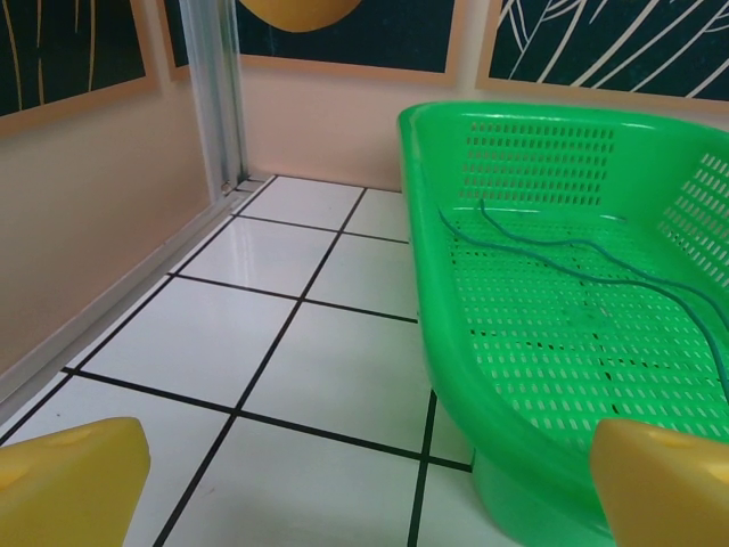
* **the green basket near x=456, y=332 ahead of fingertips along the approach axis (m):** 0.054
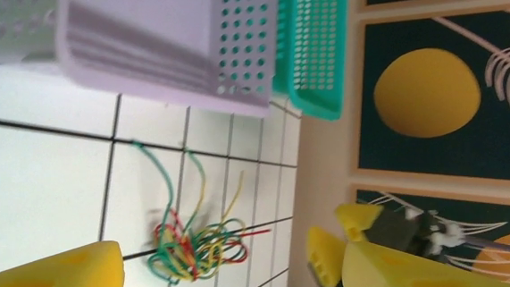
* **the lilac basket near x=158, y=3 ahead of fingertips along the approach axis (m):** 0.275
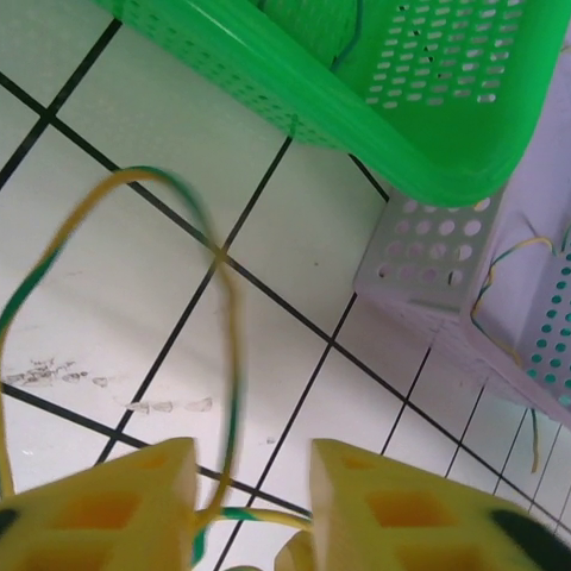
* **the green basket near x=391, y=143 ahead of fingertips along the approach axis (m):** 0.094
